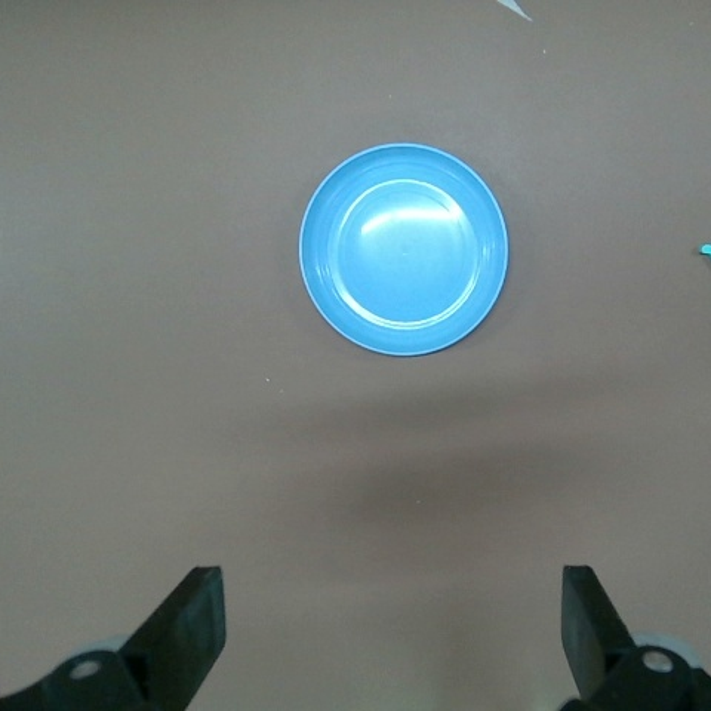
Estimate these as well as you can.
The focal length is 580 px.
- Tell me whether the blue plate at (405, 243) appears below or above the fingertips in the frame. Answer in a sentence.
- In the frame, the blue plate at (405, 243) is above the fingertips.
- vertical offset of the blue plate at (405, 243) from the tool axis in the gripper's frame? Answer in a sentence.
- For the arm to point straight at the blue plate at (405, 243), its up/down shift in gripper coordinates is 14.2 cm up.
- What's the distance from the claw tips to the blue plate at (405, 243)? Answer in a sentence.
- Measured at the fingertips, my distance to the blue plate at (405, 243) is 43.2 cm.
